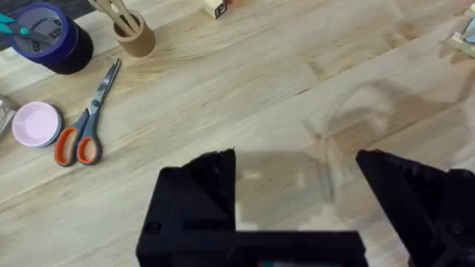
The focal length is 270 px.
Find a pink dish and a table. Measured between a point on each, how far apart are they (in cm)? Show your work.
Pink dish: pixel (35, 122), depth ≈ 47.4 cm
Table: pixel (260, 89), depth ≈ 48.4 cm
Difference across the image ≈ 39.9 cm
Depth difference = 48.4 − 47.4 = 1.0 cm
Straight-line distance = √(difference across the image² + depth difference²) = √(39.9² + 1.0²) = 39.9 cm
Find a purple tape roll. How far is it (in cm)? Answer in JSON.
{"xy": [48, 33], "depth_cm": 43.6}
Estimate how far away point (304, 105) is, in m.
0.477
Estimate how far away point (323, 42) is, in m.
0.496
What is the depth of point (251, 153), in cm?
46.5
